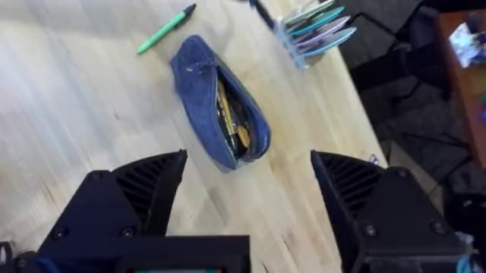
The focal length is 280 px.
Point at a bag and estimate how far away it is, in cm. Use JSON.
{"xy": [226, 118], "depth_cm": 48.7}
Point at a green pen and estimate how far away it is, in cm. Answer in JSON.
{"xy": [183, 16], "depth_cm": 49.8}
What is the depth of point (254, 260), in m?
0.516
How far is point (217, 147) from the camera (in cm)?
45.1
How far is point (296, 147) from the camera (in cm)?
59.1
